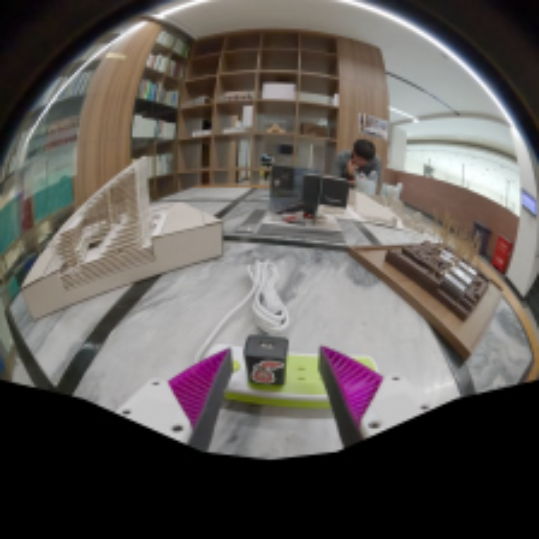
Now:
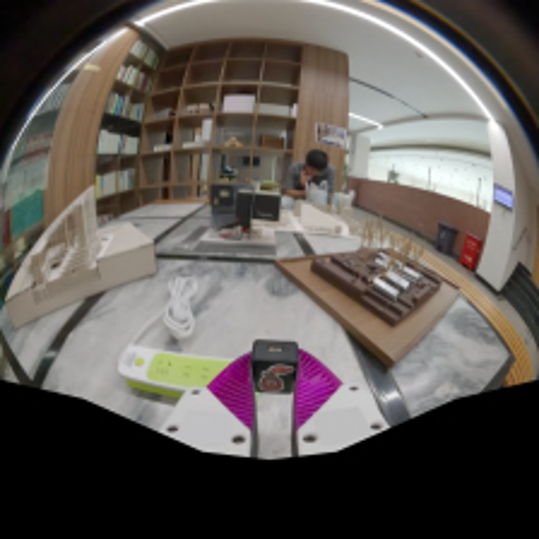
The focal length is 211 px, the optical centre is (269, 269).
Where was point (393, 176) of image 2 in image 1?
[428, 171]
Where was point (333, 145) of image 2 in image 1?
[375, 136]
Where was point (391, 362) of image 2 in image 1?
[467, 354]
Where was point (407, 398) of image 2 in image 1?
[477, 388]
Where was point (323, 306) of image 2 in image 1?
[406, 298]
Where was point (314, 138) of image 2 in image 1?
[357, 128]
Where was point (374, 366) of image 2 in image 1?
[453, 359]
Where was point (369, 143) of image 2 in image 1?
[405, 136]
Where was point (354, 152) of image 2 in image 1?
[391, 145]
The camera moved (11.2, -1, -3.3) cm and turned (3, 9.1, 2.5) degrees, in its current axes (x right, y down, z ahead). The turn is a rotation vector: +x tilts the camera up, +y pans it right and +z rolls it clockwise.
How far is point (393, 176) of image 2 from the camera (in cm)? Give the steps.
Same point in image 1: (428, 171)
Lens distortion: too large to triangulate
Depth ≈ 578.5 cm
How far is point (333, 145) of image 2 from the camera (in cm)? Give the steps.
Same point in image 1: (375, 136)
Lens distortion: too large to triangulate
Depth ≈ 240.2 cm
